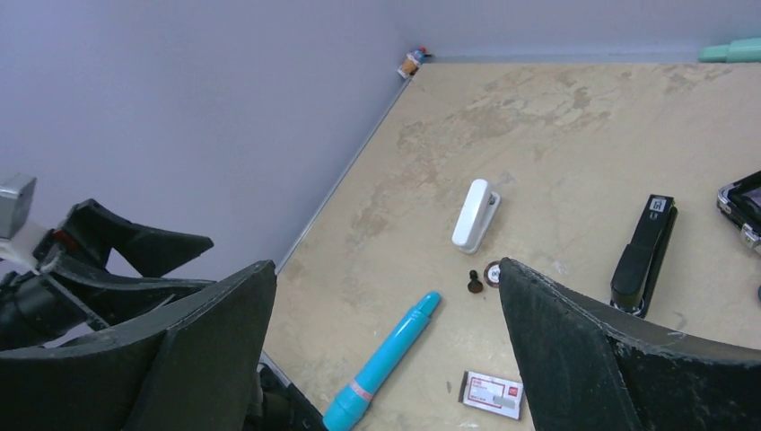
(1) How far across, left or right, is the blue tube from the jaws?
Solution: Just about 4.8 centimeters to the left.
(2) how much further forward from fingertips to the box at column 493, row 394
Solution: 8.3 centimeters along the approach axis.
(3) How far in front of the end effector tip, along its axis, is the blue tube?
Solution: Something like 9.6 centimeters.
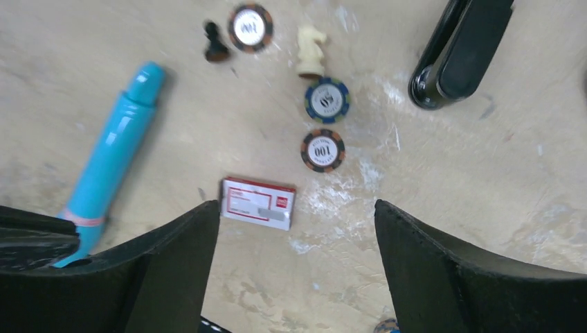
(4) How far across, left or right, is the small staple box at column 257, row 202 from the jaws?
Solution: Just about 3.7 centimeters to the left.
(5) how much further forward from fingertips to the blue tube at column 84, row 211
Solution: 8.9 centimeters along the approach axis.
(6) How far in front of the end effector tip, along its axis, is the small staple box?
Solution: Something like 9.2 centimeters.
